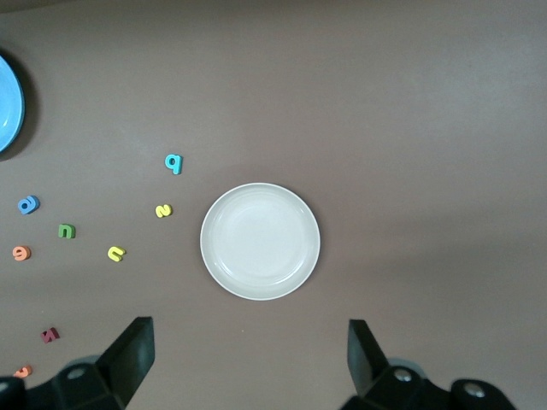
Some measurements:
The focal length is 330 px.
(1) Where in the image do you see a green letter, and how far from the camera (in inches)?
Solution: x=67, y=230, 22.7 inches
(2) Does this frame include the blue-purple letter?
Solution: yes
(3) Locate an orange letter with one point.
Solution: x=21, y=252
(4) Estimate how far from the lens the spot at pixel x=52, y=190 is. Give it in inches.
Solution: about 22.7 inches
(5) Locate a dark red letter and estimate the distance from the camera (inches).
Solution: x=49, y=334, 23.7 inches
